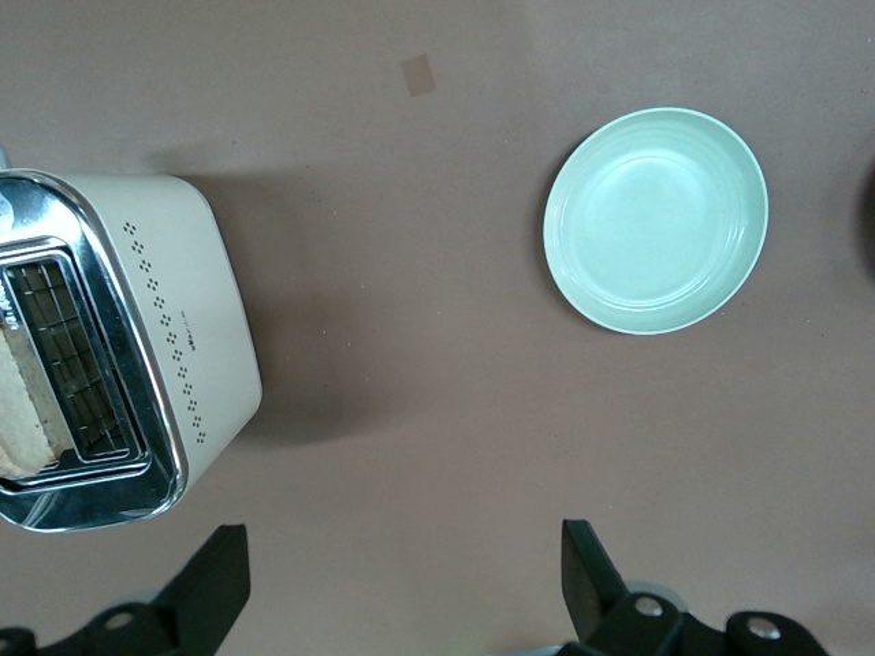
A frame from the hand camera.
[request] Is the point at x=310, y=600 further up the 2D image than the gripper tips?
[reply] No.
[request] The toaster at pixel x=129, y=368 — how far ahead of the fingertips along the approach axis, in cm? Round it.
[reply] Around 18 centimetres.
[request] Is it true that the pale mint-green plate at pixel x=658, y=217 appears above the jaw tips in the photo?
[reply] Yes.
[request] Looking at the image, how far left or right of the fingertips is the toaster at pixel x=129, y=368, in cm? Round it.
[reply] 20 centimetres left.
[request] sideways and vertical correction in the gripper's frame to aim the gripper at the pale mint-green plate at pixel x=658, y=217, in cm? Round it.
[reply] 21 centimetres right and 14 centimetres up.
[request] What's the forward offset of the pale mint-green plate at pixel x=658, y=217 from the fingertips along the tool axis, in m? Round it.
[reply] Around 0.33 metres.
